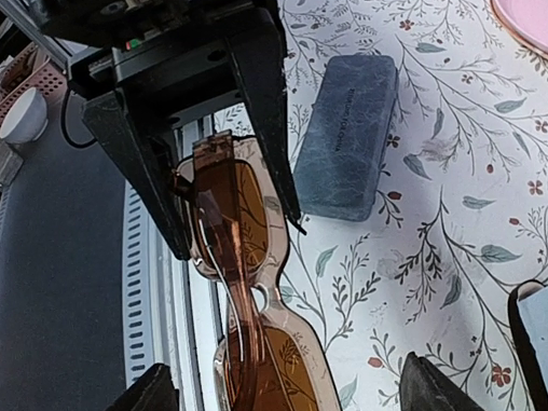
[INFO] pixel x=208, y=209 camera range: 0.151 metres
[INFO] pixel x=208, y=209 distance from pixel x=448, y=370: 0.196 metres
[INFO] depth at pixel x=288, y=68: 0.406 metres
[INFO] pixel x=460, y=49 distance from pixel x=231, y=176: 0.309 metres
